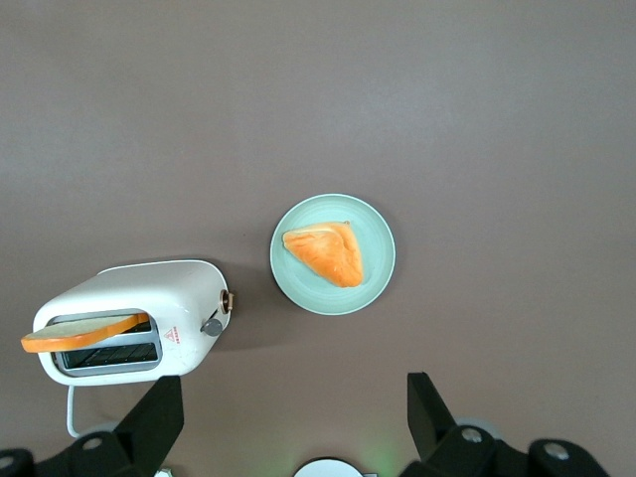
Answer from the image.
Input: If we want the gripper farther from the cream-white toaster at pixel (128, 299), do we nudge it right or left?
Output: right
Input: From the gripper's fingertips, is the button at pixel (211, 326) at most 25 centimeters away in a straight line?
Output: no
Input: Does the triangular pastry at pixel (328, 254) fall inside a 60 centimeters radius around the gripper's fingertips?
Output: yes
Input: After a forward step of 69 centimeters, would the gripper's fingertips sit beyond the cream-white toaster at pixel (128, 299)?
Output: yes
